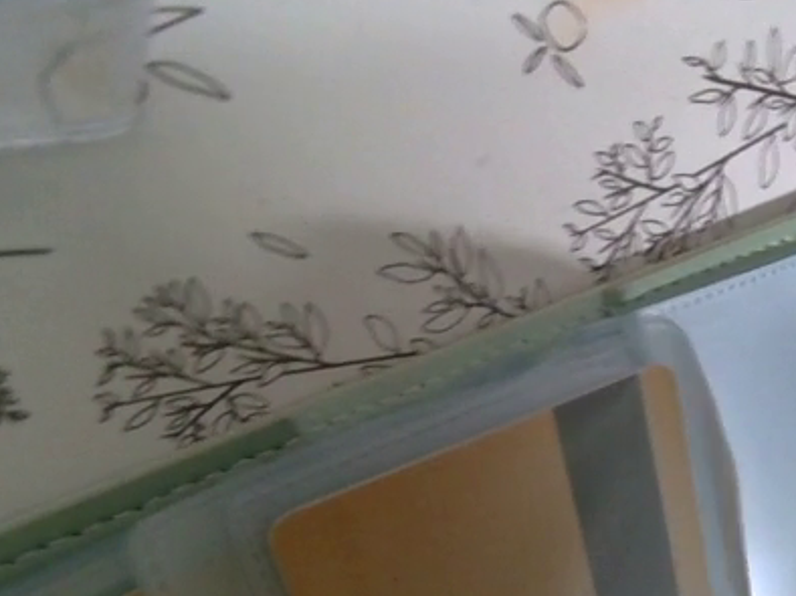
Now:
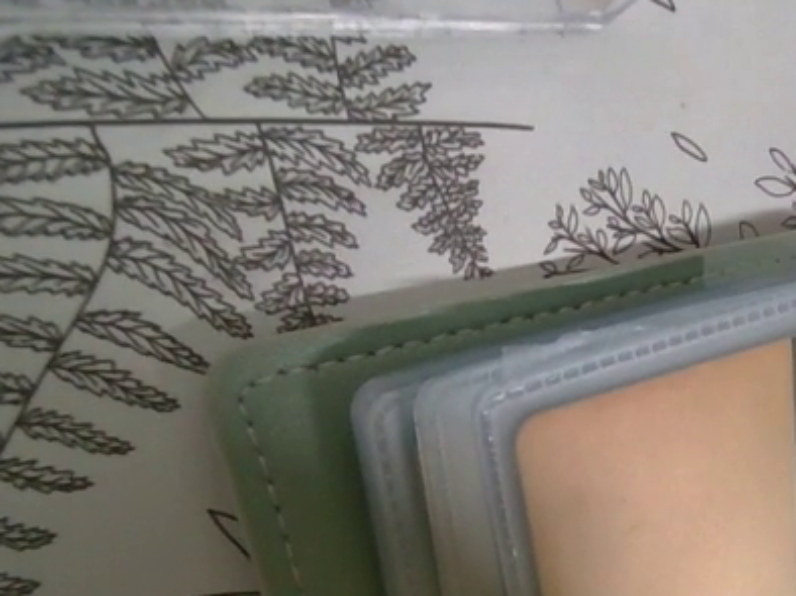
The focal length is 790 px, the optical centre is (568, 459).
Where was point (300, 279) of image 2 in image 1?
out of view
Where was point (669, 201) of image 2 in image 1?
[263, 306]
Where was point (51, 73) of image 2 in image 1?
out of view
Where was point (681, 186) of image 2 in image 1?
[277, 289]
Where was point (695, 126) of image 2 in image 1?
[284, 221]
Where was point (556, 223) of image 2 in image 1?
[107, 350]
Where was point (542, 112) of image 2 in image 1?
[58, 231]
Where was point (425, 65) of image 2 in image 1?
out of view
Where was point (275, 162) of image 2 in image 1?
out of view
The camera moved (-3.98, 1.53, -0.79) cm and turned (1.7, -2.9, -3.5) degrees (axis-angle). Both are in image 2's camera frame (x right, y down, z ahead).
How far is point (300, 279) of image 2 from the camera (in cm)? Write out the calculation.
Match in image 1: out of view, so can't triangulate
Estimated depth ≈ 7.6 cm
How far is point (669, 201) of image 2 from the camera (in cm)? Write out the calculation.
Match in image 1: (263, 306)
Lens distortion: small
Without the rotation = (263, 306) rotated by (-1.7, 2.9, 3.5) degrees = (319, 316)
Disparity in x = 319 − 669 = -350 px
Pixels from centre = 319 − 568 = -249 px
Depth = (focal length × move right − pixels from centre × move ahead) / disparity = (790 × (-3.98) − (-249) × (-0.79)) / (-350) = (-3144.2 − 196.71) / (-350) = -3340.91 / (-350) = 9.5 cm
